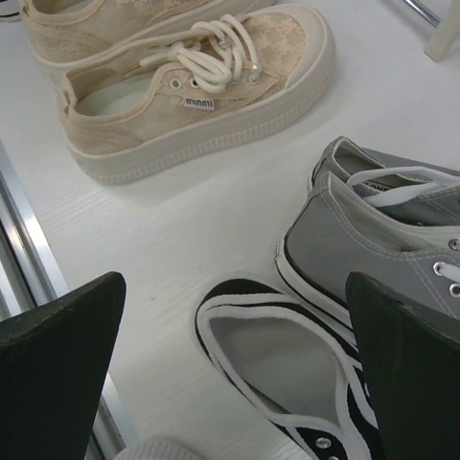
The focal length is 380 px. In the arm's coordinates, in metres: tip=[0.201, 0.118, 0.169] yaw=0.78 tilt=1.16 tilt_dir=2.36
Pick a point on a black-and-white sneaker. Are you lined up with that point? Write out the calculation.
Black-and-white sneaker: at (285, 354)
Where the gripper would land if lowered straight down: (236, 305)
Offset right in the picture: about 0.036 m
Offset up in the picture: about -0.030 m
Picture right, in the arm's axes = (cos(yaw), sin(yaw)) = (cos(0.78), sin(0.78)) = (0.711, 0.703)
Picture up, in the arm's axes = (-sin(yaw), cos(yaw)) = (-0.703, 0.711)
Move = offset right * picture right + offset up * picture up = 0.036 * (0.711, 0.703) + (-0.030) * (-0.703, 0.711) = (0.047, 0.004) m
Target = tip + move = (0.201, 0.118) + (0.047, 0.004) = (0.248, 0.122) m
Distance to move = sqrt(0.047^2 + 0.004^2) = 0.047 m
Lined up (within 0.02 m)? 0.047 >= 0.02, so no
